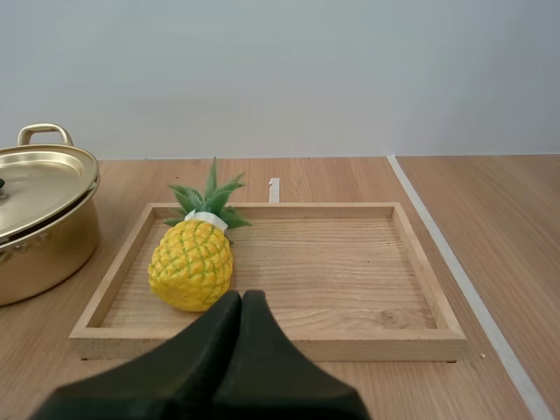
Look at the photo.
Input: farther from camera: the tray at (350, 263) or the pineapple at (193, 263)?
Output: tray
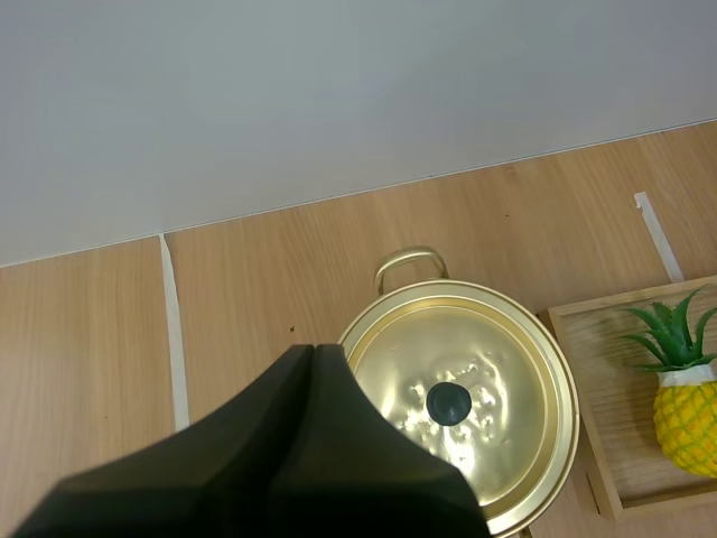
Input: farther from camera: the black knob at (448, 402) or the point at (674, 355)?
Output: point at (674, 355)
